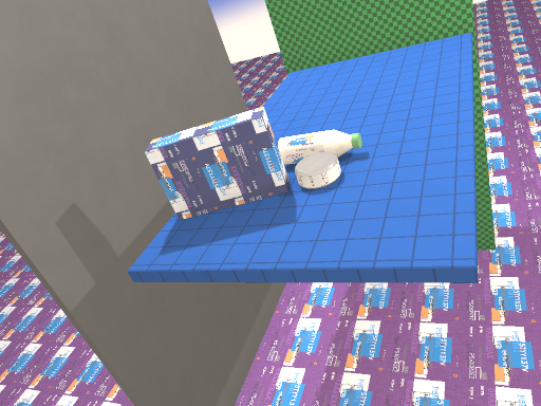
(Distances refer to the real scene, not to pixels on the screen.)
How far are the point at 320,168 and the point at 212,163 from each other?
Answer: 201mm.
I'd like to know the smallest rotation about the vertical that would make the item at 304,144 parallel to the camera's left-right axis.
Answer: 20°.
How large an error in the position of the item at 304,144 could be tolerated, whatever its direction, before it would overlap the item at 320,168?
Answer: 8mm.
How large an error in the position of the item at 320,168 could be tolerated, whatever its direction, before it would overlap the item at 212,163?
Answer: 21mm.
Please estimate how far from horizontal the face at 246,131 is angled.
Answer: 90°.
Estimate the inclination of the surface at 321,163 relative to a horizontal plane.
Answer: 1°.
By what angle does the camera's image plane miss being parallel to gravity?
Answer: 29°.
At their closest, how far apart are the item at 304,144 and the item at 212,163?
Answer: 40mm.
